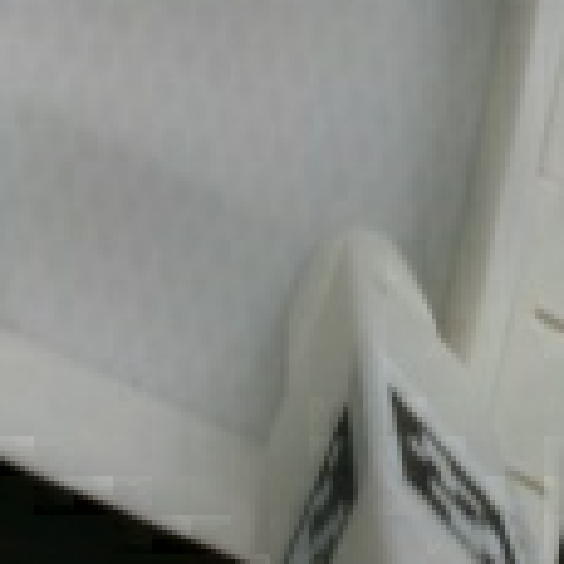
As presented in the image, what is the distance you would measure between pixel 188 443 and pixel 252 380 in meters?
0.018

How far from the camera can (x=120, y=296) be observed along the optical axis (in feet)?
0.601

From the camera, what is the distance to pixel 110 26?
176mm

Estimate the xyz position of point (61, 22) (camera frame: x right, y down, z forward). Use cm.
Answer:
(-4.6, -3.1, 17.6)

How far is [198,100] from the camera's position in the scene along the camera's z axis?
0.178 m

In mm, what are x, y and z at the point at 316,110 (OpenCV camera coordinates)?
(8, -22, 178)

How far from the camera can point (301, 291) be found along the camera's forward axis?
7.06 inches

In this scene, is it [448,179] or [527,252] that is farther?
[448,179]

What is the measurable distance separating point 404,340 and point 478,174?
5.4cm

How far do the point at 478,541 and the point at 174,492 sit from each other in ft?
0.269

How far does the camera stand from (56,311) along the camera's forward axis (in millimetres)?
183

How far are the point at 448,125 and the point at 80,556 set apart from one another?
0.104 metres

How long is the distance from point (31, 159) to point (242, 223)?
0.045 metres

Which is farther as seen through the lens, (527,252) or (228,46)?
(228,46)

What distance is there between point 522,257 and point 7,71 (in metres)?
0.112

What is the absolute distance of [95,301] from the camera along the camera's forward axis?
18.3cm

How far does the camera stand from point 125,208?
0.593 ft

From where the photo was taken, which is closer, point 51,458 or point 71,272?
point 51,458

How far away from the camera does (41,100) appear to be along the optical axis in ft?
0.583

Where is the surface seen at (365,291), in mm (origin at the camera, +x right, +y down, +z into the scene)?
(14, 1, 129)

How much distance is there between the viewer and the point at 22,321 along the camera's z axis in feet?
0.601
